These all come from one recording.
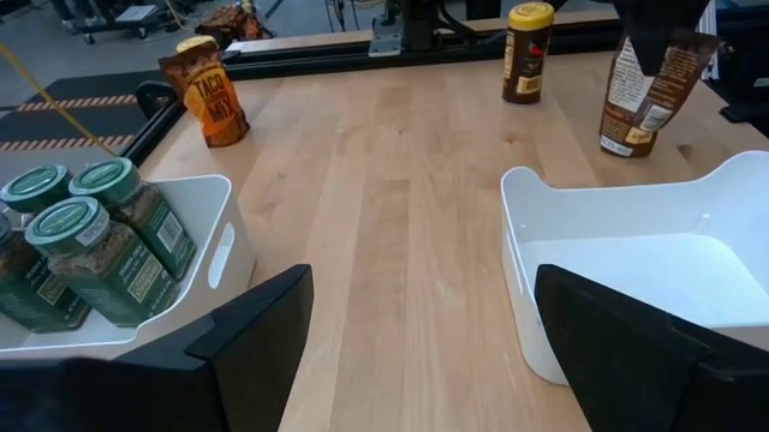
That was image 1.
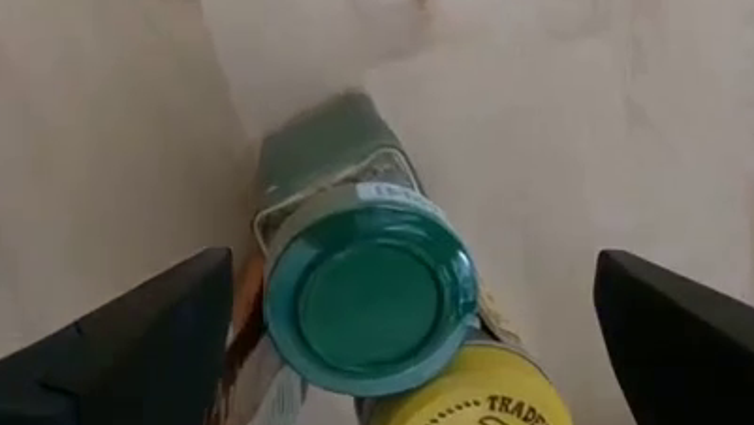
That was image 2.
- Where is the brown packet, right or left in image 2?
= left
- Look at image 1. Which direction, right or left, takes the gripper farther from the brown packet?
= left
